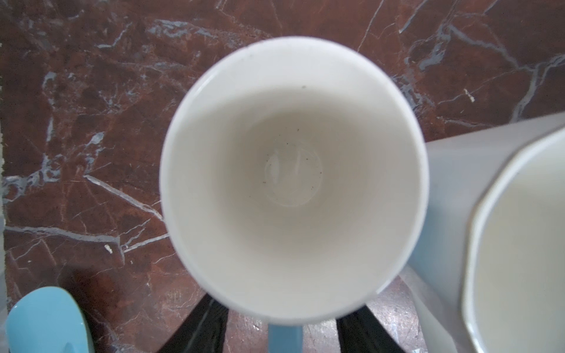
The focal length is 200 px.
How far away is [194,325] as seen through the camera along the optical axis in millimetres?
65

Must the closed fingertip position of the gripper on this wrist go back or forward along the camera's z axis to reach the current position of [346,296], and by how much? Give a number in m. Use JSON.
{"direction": "back", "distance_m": 0.034}

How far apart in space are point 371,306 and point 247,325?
0.351 feet

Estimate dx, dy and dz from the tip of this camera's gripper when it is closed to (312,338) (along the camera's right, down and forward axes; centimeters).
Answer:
(2.7, 8.0, 7.6)

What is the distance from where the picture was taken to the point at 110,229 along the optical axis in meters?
0.174

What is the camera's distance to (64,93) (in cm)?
17.1

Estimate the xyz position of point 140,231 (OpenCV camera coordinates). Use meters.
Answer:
(-0.123, 0.046, 0.173)

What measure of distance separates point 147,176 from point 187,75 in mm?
87

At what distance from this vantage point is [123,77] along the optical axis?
0.168 meters

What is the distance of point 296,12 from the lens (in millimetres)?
159

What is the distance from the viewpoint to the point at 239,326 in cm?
17.3

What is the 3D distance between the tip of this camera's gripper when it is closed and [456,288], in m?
0.067

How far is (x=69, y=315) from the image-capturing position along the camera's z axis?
0.166 meters

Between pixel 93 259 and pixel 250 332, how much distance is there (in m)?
0.152

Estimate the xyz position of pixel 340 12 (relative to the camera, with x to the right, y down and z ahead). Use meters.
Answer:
(0.047, -0.121, 0.157)

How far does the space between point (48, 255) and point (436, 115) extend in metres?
0.352

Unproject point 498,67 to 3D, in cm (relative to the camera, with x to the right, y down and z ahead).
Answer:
(17.0, -7.9, 15.4)

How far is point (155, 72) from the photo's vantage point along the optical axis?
0.167 metres

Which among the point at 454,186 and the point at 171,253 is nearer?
the point at 454,186

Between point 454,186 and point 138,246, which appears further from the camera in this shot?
point 138,246

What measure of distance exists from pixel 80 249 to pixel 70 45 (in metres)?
0.166

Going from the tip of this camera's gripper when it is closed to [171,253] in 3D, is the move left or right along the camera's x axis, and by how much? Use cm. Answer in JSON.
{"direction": "left", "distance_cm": 9.5}

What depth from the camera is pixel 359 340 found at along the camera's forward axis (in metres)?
0.064

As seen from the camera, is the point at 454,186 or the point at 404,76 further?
the point at 404,76
